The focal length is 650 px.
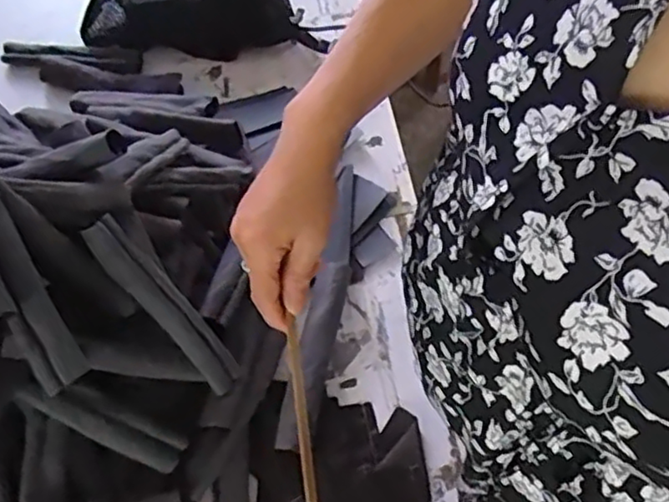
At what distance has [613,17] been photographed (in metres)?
0.23

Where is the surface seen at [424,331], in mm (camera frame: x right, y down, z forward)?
(63, 56, 456)

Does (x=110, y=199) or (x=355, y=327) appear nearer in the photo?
(x=110, y=199)

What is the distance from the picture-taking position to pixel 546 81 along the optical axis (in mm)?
260

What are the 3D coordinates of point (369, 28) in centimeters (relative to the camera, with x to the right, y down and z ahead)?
(2.5, -15.6, 44.8)

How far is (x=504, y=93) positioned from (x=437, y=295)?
0.586 ft

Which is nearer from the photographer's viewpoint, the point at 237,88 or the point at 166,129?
the point at 166,129

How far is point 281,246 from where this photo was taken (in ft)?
1.50

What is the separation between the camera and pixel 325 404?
0.64 meters

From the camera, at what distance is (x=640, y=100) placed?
0.723 ft

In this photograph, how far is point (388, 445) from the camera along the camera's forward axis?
2.017 feet

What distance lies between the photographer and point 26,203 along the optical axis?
1.693ft

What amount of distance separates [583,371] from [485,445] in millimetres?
180

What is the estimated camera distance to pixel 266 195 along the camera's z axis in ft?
1.52

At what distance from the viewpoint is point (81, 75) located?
84.2cm

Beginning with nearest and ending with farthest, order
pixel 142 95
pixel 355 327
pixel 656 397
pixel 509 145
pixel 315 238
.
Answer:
pixel 656 397
pixel 509 145
pixel 315 238
pixel 355 327
pixel 142 95

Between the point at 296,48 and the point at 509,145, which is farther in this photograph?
the point at 296,48

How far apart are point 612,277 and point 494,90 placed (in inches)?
3.79

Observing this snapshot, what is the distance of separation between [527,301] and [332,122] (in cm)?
23.2

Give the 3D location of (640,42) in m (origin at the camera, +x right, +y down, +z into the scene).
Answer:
(0.102, -0.070, 0.214)

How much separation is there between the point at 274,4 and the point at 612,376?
75.7 cm

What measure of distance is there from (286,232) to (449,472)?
301mm

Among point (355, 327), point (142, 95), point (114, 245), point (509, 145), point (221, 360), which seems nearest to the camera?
point (509, 145)
